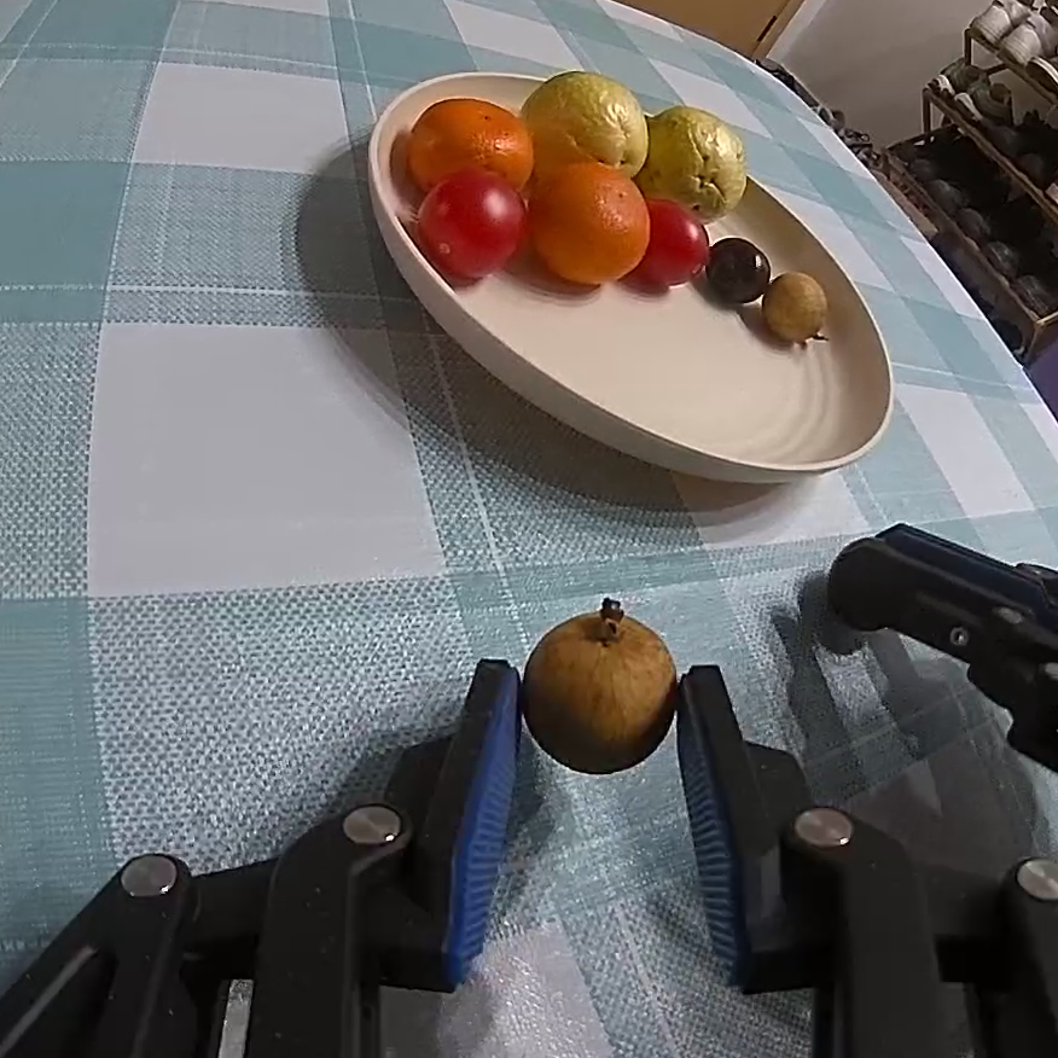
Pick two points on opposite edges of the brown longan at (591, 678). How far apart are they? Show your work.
Actual size ~ 3.0 cm
Opposite edges: (562, 624), (638, 763)
Size in pixels = sqrt((638 - 562)**2 + (763 - 624)**2) = 158 px
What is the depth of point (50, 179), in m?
0.18
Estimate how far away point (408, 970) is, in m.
0.07
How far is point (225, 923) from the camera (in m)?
0.06
